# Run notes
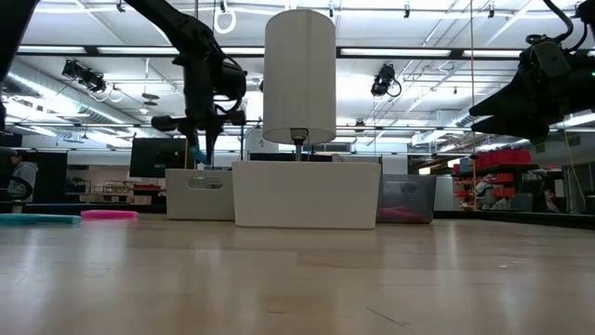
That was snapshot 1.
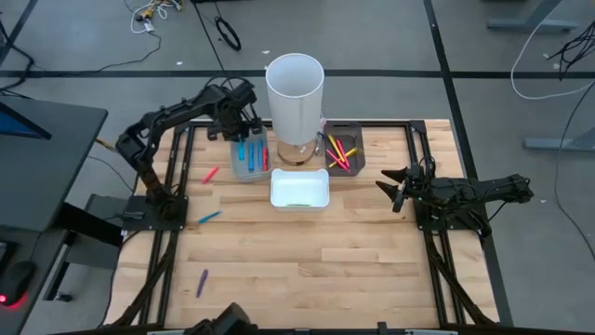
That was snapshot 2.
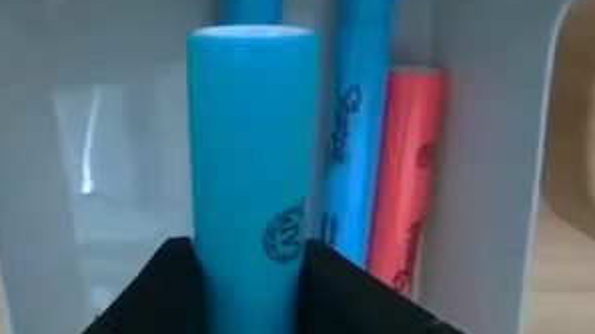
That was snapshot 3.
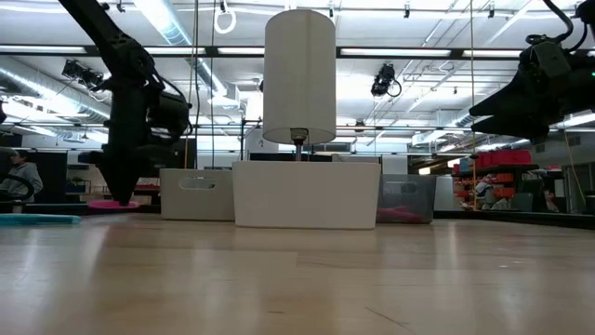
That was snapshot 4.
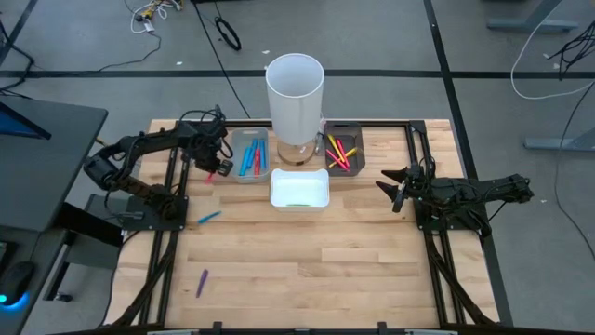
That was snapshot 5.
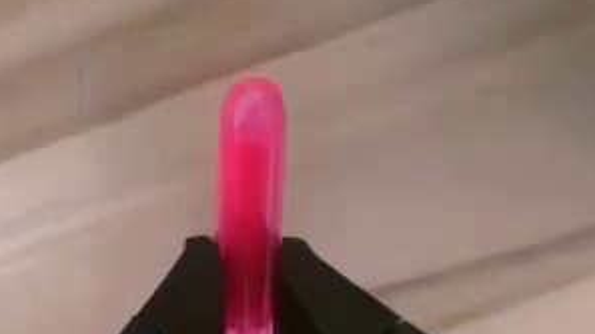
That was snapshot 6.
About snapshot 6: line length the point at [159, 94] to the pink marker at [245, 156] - 20 mm
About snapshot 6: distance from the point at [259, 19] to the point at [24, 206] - 58 mm
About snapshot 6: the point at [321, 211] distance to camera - 132 mm
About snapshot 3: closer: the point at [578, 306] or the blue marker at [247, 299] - the blue marker at [247, 299]
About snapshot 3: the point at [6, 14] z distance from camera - 172 mm
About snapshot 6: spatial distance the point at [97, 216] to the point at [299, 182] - 41 mm
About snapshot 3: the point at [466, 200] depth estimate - 214 mm
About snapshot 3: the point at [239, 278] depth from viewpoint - 92 mm
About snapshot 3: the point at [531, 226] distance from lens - 188 mm
